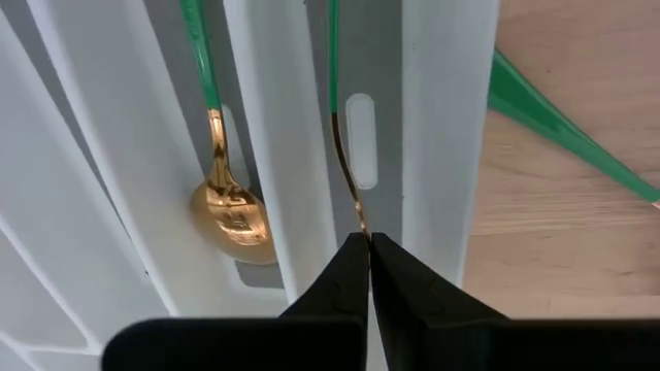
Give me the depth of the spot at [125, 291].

Around 194 millimeters.

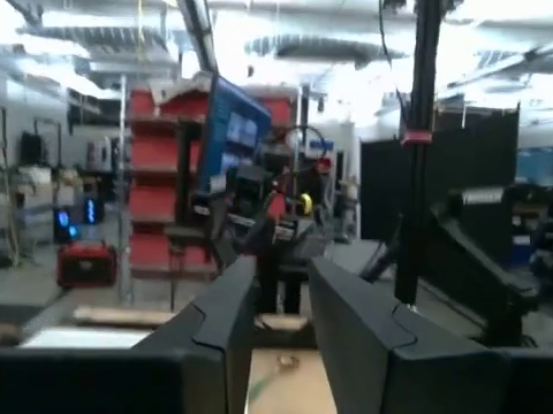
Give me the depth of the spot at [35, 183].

Around 4273 millimeters.

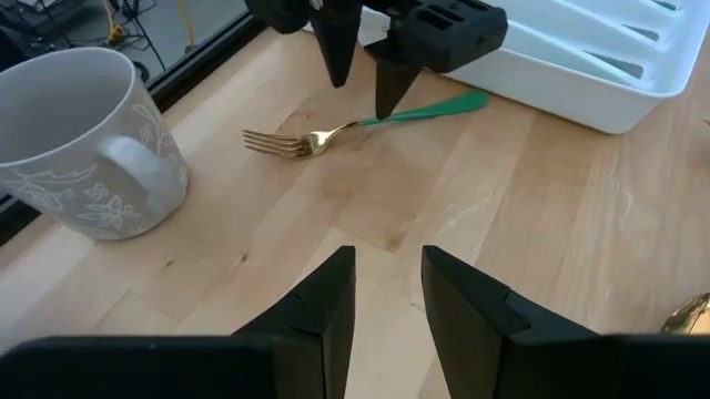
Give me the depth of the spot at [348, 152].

Around 285 millimeters.

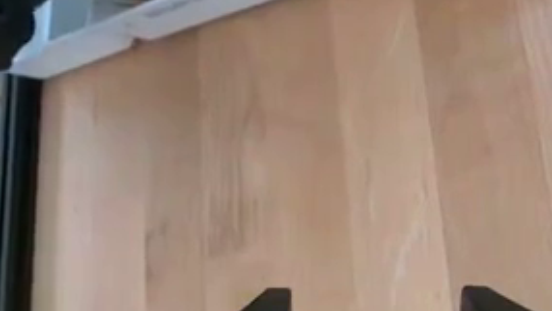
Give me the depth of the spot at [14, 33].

Around 301 millimeters.

